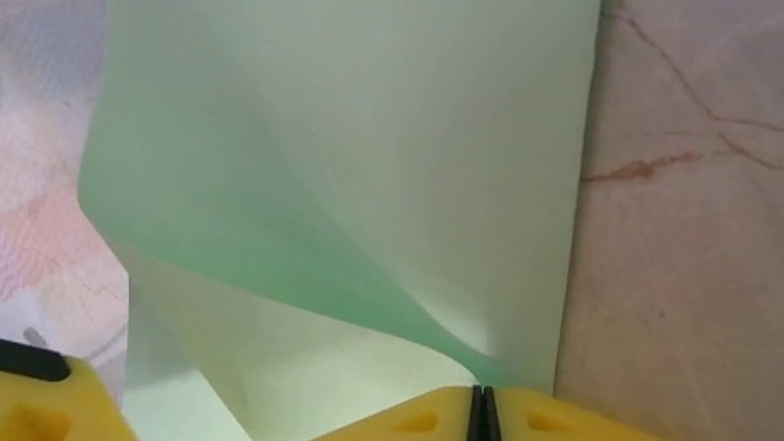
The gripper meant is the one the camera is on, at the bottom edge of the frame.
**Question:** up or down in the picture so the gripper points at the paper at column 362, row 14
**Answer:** up

